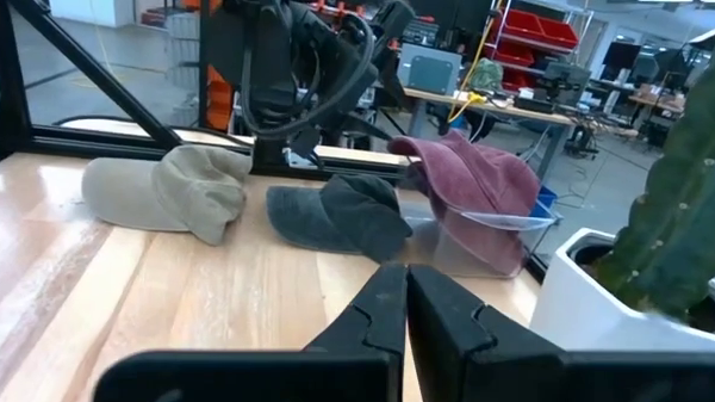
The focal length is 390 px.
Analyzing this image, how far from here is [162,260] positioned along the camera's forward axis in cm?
41.1

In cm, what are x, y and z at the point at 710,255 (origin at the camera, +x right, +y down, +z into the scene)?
(23.9, 3.7, 25.3)

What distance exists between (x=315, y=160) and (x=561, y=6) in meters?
4.739

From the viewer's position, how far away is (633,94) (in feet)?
13.788

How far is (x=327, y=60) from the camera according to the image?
1.158ft

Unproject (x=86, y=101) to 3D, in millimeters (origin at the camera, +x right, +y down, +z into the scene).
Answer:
(-2114, -770, 3074)

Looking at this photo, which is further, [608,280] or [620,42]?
[620,42]

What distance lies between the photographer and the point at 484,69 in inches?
108.69

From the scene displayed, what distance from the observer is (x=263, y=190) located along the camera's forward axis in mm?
601

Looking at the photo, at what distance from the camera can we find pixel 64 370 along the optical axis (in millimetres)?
284

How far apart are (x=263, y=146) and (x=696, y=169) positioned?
54.9cm

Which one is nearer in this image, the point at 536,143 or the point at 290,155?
the point at 290,155

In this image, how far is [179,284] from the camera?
1.263ft

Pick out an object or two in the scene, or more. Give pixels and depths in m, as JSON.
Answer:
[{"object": "dark grey hat", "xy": [340, 215], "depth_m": 0.496}]

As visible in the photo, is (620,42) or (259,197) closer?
(259,197)

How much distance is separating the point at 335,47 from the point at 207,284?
26.0 cm

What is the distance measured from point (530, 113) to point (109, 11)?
436.4 centimetres

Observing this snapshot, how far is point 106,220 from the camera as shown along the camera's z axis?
17.67 inches
